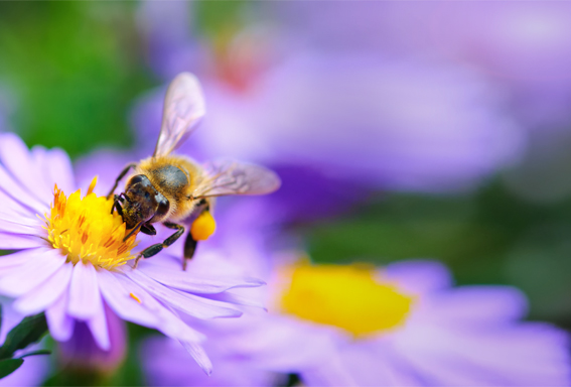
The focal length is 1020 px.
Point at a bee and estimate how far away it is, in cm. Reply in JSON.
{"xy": [181, 177], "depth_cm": 8.8}
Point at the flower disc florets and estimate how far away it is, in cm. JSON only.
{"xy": [88, 230], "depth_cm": 8.0}
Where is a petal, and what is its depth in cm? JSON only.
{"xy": [192, 281], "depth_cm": 7.8}
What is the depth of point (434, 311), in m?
0.113
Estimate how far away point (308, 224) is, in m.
0.131
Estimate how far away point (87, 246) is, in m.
0.079
